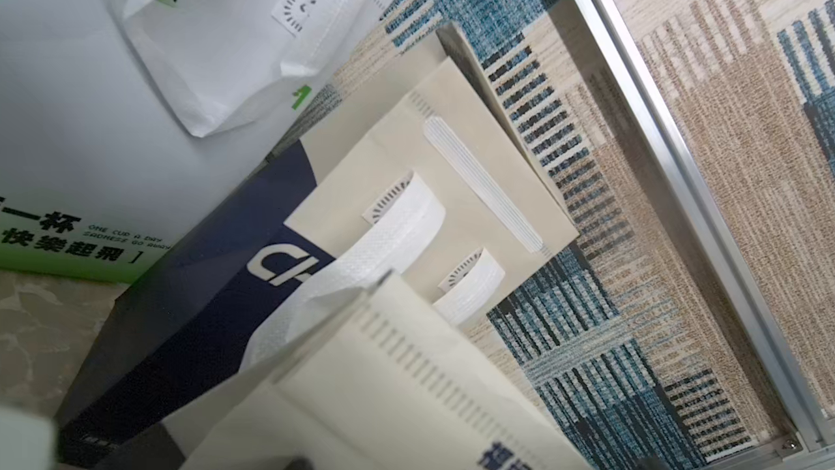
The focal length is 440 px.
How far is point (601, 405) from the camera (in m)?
0.582
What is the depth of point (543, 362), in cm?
57.8
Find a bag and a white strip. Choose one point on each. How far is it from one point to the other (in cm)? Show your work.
Bag: pixel (409, 188), depth: about 18.0 cm
White strip: pixel (452, 150), depth: about 19.1 cm
Difference across the image: about 2.4 cm
Depth difference = 19.1 - 18.0 = 1.1 cm
Distance = sqrt(difference across the image^2 + depth difference^2) = sqrt(2.4^2 + 1.1^2) = 2.6 cm
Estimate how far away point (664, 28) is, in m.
0.434
